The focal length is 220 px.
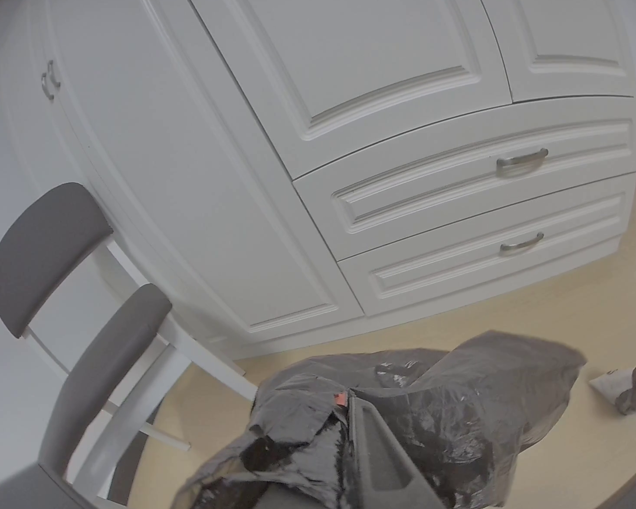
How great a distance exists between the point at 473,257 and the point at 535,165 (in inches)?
8.90

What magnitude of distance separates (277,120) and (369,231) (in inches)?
9.90

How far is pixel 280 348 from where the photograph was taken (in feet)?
2.253

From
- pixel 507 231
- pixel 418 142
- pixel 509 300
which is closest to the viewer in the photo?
pixel 418 142

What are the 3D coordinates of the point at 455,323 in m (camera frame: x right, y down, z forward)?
(0.342, 0.166, 0.480)

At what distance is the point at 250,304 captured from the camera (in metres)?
0.578

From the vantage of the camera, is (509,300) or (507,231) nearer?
(507,231)

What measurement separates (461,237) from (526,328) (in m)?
0.270

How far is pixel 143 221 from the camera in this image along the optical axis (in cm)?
46.9

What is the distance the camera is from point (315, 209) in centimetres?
41.3

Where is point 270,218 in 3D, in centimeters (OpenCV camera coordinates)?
(-9.2, -7.1, 43.5)

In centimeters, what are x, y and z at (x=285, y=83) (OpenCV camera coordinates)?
(-5.5, -26.2, 30.4)

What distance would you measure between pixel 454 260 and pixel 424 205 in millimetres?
149

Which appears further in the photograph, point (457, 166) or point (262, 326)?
point (262, 326)

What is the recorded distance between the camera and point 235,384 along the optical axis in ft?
1.023

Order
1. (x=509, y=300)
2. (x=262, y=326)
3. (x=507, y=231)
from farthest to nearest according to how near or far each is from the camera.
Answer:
(x=262, y=326), (x=509, y=300), (x=507, y=231)

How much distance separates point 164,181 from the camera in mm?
410

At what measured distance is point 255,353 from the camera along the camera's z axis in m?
0.729

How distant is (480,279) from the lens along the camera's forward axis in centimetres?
44.3

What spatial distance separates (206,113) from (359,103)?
0.250 metres

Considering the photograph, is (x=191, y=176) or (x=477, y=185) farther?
(x=191, y=176)

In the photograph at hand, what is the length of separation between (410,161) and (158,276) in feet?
2.204

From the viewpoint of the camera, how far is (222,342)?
0.710 m
